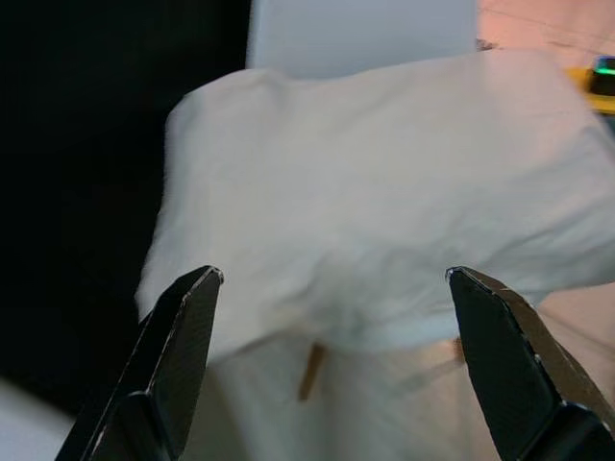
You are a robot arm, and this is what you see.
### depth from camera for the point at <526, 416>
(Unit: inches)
2.9 inches.

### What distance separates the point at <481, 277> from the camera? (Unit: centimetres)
10.3 centimetres.

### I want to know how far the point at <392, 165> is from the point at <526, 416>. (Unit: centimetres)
37.4 centimetres.

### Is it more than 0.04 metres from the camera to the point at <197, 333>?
Yes.

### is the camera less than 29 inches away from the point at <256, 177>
Yes.

